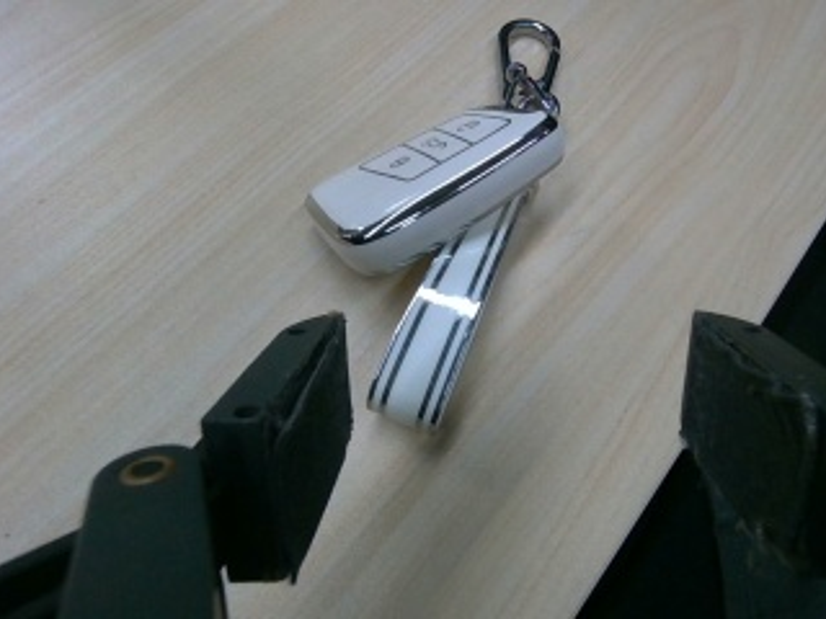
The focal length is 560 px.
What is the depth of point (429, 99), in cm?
18.2
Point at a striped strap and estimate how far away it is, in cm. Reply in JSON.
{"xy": [445, 321], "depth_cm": 13.5}
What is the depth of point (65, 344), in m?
0.14
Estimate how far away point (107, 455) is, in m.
0.14
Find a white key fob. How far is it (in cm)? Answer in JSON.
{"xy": [437, 186], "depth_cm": 13.6}
